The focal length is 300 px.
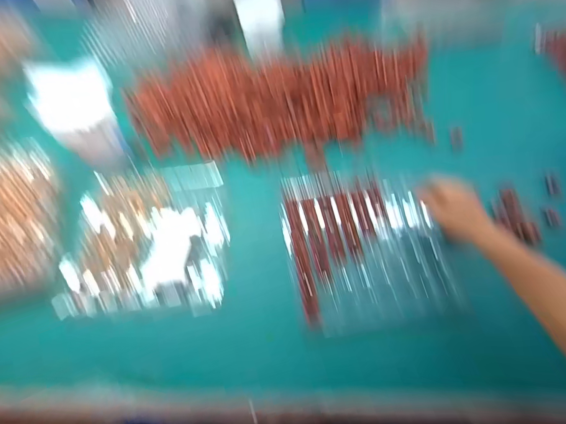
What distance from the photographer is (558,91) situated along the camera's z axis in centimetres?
83.7

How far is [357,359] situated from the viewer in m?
0.514

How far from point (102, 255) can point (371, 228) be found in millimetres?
510

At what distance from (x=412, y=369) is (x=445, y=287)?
146mm

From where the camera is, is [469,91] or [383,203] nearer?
[383,203]

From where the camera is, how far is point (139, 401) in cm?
45.5

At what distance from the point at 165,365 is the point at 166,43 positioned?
829mm

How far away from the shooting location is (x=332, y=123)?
69.3cm

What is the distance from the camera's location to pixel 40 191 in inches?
23.31

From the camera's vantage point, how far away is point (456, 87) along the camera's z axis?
110.2 cm

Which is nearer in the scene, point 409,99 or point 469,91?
point 409,99

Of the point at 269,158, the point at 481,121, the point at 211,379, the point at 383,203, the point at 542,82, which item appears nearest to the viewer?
the point at 211,379

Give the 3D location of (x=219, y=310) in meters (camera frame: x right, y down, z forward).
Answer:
(-0.113, 0.175, 0.535)

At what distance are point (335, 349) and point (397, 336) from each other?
109 mm

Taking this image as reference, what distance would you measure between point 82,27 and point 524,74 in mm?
1374

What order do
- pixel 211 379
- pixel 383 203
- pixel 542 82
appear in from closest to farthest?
pixel 211 379, pixel 383 203, pixel 542 82

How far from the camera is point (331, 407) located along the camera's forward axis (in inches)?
20.05

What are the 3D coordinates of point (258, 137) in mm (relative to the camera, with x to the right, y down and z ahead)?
(-57, -172, 698)

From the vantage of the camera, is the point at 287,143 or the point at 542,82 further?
the point at 542,82

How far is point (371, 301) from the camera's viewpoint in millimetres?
507

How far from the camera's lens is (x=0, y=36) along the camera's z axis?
2.765ft

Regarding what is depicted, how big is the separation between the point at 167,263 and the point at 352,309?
33.9cm

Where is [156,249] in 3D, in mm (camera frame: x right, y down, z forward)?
(-238, 70, 572)
